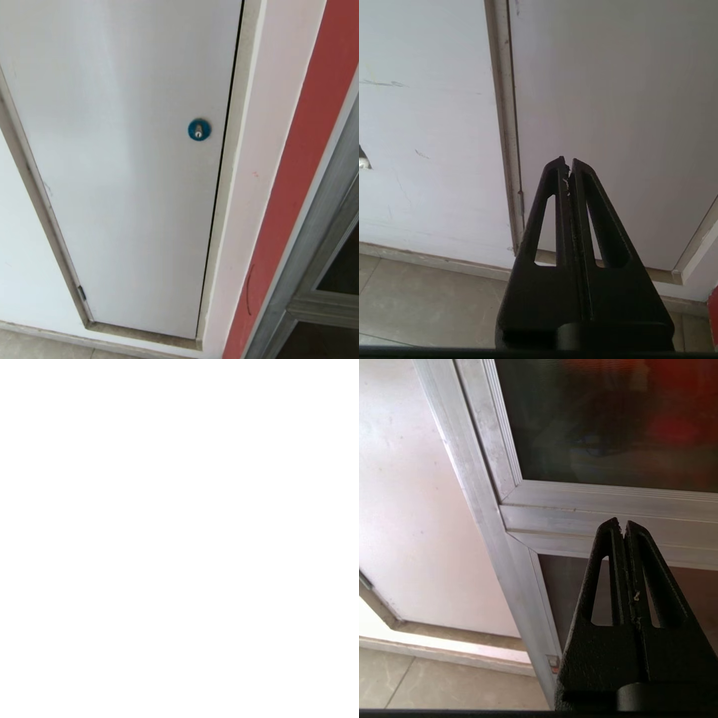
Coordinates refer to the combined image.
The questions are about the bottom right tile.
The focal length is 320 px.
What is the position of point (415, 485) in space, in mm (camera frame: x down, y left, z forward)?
(-111, 247, 724)

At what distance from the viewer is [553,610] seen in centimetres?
50.5

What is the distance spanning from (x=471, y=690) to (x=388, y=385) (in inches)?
40.01

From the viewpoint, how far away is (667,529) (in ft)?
1.074

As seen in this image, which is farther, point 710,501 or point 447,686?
point 447,686

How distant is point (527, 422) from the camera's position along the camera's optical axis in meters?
0.305

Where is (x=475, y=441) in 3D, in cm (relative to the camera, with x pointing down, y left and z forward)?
(-9.3, 5.8, 32.4)

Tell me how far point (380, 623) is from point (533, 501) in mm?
1071

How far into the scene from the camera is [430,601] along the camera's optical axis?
42.58 inches

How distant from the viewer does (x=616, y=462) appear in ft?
1.002

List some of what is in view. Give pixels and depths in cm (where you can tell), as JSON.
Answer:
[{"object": "door glass", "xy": [699, 424]}, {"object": "aluminium crossbar", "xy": [699, 519], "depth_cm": 30.7}]

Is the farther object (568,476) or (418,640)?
(418,640)

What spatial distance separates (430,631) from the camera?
47.51 inches

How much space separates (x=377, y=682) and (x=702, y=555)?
4.356 ft

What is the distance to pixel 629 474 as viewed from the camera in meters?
0.310

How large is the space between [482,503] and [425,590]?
73.6 cm

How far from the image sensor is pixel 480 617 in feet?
3.514

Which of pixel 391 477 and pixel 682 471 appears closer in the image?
pixel 682 471
